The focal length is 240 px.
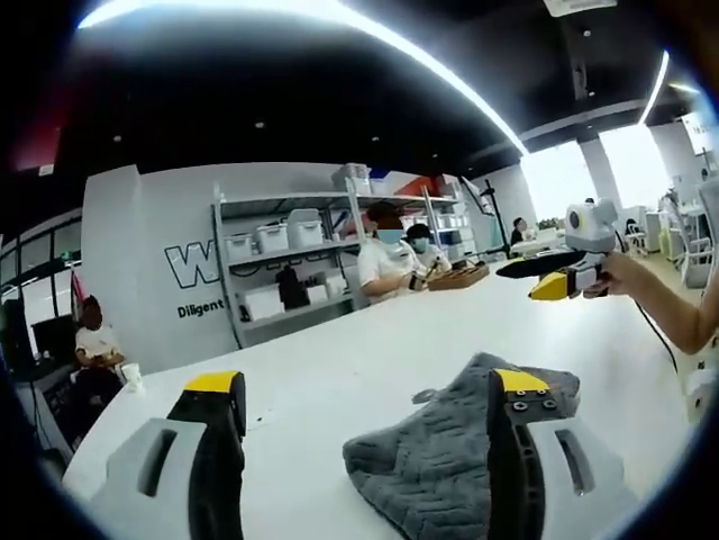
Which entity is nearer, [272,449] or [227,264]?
[272,449]

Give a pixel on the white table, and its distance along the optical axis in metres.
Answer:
(371, 349), 0.613 metres

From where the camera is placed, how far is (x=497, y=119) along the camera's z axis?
101.01 inches

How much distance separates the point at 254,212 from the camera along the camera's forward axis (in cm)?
239.3

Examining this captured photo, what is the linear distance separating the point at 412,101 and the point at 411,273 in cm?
241.9

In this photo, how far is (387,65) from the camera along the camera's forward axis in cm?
176.9

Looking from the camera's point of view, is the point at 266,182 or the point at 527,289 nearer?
the point at 527,289

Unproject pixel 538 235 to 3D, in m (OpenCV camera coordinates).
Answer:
(2.547, -0.499, 2.757)

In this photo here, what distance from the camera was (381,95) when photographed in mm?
2237

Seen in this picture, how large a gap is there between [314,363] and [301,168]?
311.2cm

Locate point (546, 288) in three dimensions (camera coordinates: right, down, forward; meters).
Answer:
(0.193, 0.020, 0.196)

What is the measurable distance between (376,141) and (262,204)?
6.561 ft

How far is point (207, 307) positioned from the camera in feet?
7.00

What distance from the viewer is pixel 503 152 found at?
166.34 inches

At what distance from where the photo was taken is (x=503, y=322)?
53.0 centimetres

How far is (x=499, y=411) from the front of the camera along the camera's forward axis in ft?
0.23

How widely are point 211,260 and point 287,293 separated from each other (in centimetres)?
94.7

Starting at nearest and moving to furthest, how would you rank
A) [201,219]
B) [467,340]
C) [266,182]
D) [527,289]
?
[467,340]
[527,289]
[201,219]
[266,182]
